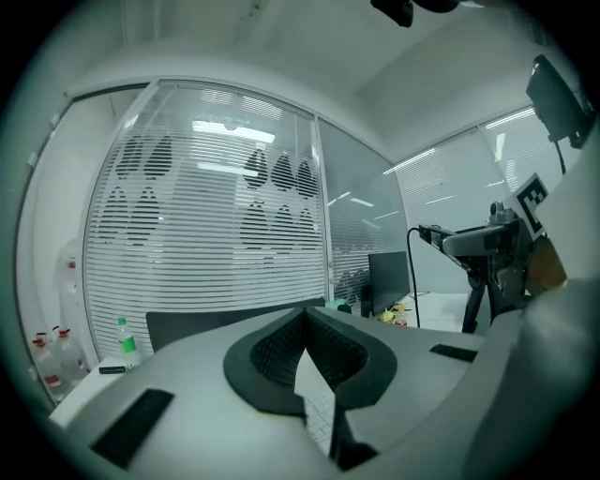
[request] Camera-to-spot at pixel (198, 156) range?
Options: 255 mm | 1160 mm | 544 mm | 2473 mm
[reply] 544 mm
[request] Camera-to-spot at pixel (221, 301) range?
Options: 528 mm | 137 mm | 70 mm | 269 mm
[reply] 528 mm
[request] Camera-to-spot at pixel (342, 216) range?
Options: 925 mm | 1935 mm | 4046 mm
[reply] 925 mm
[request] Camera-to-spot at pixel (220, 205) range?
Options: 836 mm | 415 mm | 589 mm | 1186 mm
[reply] 589 mm
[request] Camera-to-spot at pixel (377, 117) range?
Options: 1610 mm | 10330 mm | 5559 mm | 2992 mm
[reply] 1610 mm
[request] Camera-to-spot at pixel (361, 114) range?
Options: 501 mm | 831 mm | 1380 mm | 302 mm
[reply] 1380 mm
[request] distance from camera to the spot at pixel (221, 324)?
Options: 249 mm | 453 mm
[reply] 453 mm
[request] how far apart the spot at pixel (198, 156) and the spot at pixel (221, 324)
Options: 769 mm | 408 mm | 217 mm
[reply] 769 mm
